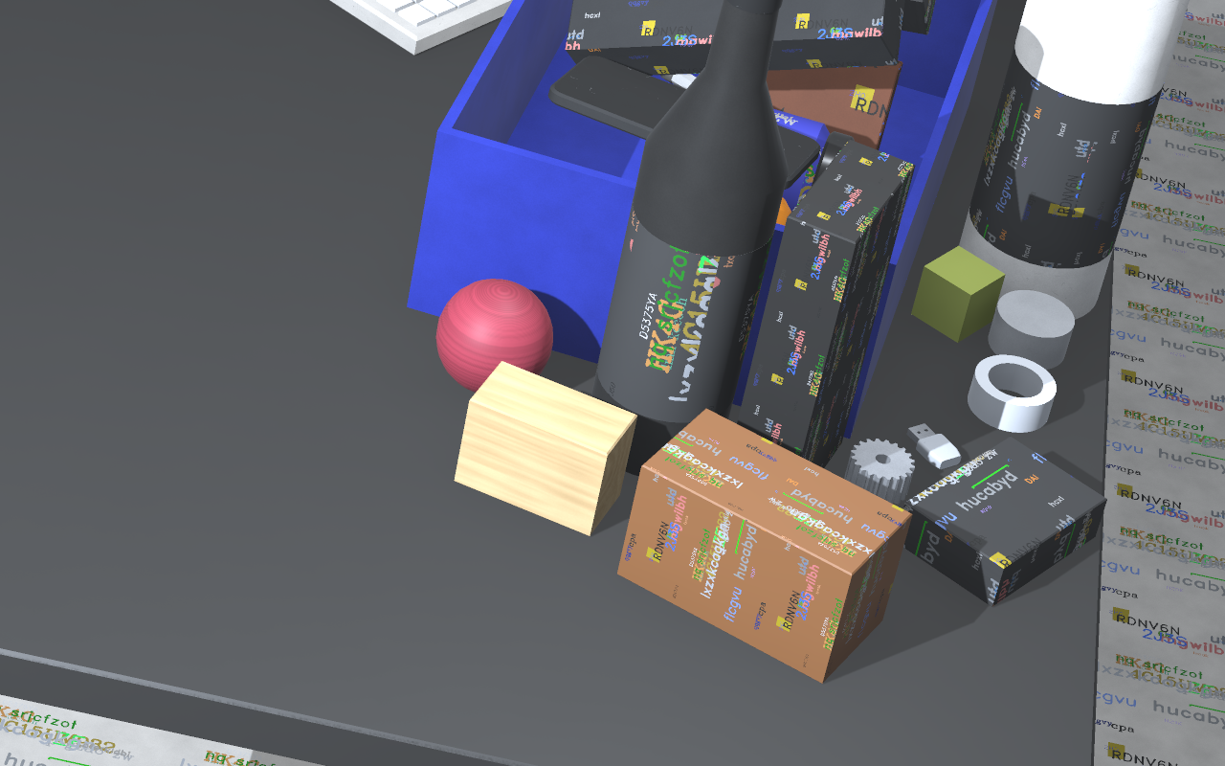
| nearer to lens (the point at (562, 38) / the ball @ (493, 331)) | the ball @ (493, 331) |
| lens-to-point at (1132, 210) distance | 12.5 feet |
| the box @ (1002, 520) distance from lens | 6.7 feet |
| the block @ (958, 294) range from camera | 7.2 feet |
| depth of the point at (1078, 207) | 7.2 feet |
| depth of the point at (658, 324) | 6.6 feet |
| the point at (1013, 474) z-depth | 6.8 feet |
